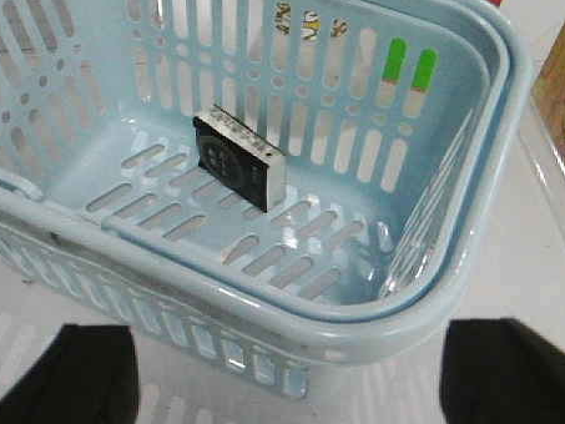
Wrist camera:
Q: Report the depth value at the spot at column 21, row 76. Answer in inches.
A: 15.7
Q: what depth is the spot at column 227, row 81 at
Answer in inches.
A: 17.6
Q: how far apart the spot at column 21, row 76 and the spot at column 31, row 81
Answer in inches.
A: 0.4
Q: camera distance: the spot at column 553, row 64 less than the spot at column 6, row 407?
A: no
